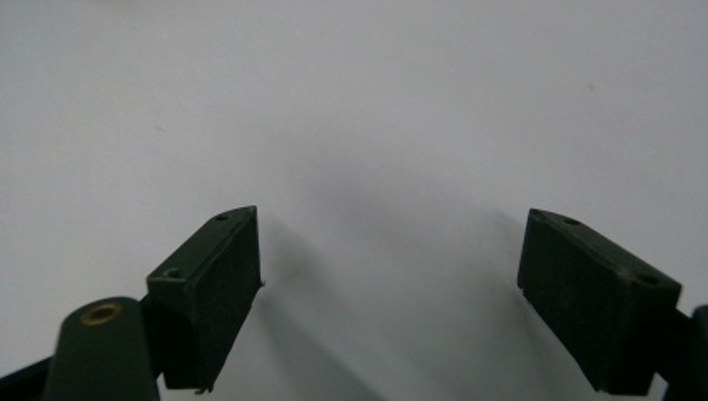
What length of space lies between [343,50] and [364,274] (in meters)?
0.094

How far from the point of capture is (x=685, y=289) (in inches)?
4.20

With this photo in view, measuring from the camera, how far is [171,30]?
6.18 inches

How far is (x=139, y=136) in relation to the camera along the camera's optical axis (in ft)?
0.437

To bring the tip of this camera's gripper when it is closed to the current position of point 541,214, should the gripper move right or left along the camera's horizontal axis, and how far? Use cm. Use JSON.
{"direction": "right", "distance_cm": 3.5}

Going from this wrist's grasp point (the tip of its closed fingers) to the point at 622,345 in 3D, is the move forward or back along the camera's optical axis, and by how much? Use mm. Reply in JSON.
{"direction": "back", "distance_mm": 51}

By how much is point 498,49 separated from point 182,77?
0.129 m

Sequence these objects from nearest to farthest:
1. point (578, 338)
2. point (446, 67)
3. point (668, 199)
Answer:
point (578, 338)
point (668, 199)
point (446, 67)

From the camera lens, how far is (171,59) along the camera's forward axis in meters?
0.149

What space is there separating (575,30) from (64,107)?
210 millimetres

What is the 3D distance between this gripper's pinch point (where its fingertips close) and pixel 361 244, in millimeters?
10

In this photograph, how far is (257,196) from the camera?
122mm

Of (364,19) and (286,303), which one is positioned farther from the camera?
(364,19)

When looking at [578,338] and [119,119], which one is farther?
[119,119]

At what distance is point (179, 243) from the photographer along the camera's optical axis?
0.116 metres

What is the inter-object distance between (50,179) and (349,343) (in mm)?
117

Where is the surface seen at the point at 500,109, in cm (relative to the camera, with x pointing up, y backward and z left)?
(3.4, -13.6, -5.5)

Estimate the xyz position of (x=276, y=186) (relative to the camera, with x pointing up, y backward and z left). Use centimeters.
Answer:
(0.5, -12.4, 2.6)

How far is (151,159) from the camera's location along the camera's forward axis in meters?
0.129

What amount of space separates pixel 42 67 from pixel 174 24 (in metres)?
0.055

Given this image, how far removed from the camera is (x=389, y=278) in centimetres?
11.0

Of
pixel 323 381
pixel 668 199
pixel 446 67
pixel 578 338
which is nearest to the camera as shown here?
pixel 578 338

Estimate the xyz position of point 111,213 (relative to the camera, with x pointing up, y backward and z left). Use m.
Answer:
(-0.004, -0.120, 0.081)

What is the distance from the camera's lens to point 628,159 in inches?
4.96

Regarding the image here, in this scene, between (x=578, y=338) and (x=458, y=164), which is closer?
(x=578, y=338)

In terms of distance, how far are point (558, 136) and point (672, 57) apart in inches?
2.58

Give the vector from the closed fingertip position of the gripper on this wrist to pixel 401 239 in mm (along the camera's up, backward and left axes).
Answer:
(-6, -3, -6)
